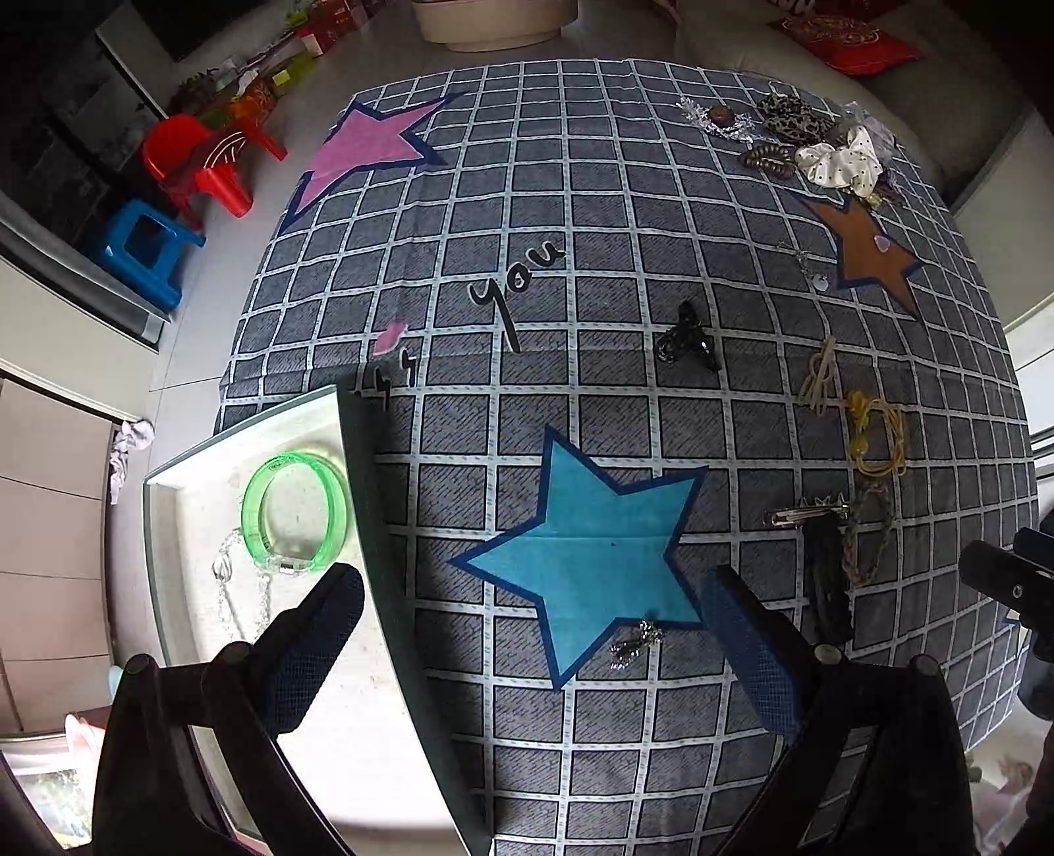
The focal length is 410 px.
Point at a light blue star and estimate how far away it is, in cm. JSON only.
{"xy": [591, 560], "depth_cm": 19.5}
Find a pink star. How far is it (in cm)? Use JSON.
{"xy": [367, 137], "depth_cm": 29.3}
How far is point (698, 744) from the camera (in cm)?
16.5
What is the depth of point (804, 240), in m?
0.222
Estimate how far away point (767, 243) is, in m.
0.224
